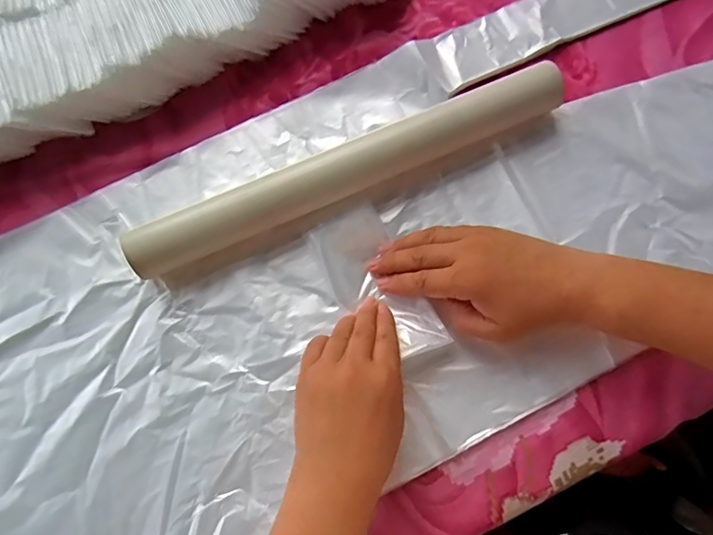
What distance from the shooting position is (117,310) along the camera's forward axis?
36.6 centimetres

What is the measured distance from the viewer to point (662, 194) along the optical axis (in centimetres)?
37.4

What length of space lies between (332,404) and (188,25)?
31.1 cm

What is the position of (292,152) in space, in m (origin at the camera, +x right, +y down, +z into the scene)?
(-0.054, -0.097, 0.395)

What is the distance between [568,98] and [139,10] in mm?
363

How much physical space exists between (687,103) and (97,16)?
0.488 meters

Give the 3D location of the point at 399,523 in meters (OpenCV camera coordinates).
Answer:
(0.030, 0.180, 0.330)

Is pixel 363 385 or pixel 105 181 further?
pixel 105 181

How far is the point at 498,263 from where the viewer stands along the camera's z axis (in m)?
0.310

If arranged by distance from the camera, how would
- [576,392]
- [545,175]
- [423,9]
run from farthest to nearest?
[423,9], [545,175], [576,392]

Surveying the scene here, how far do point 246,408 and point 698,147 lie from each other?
0.417 m

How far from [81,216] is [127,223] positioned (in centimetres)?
3.8

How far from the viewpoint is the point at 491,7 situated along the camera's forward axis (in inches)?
16.79

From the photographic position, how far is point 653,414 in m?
0.343

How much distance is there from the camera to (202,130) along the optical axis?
0.397 metres

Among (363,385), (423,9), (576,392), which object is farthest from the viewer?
(423,9)

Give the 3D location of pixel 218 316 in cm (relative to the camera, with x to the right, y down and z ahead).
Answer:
(-10.6, 3.8, 36.2)

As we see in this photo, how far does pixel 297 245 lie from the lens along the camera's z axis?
37.1 centimetres

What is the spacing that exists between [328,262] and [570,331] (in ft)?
0.620

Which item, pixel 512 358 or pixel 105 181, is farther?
pixel 105 181

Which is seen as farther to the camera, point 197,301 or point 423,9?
point 423,9

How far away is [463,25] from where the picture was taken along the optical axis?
0.417 m

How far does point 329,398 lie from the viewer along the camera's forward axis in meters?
0.280
